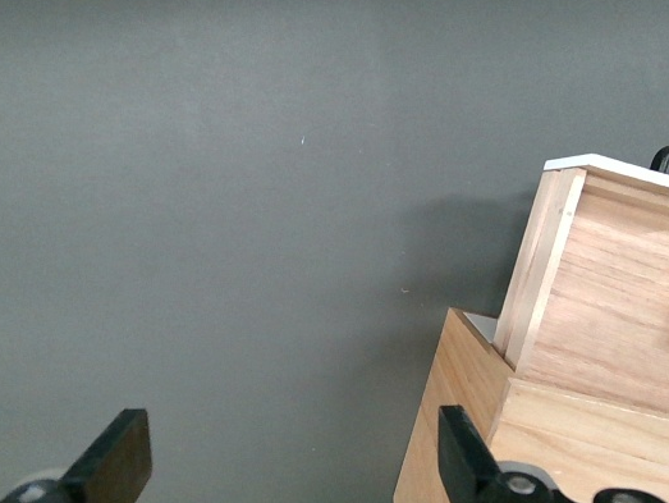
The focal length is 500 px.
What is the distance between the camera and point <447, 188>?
I'd estimate 55.6 cm.
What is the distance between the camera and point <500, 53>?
I'd estimate 53.0 cm.
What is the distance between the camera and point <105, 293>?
I'd estimate 57.9 cm.
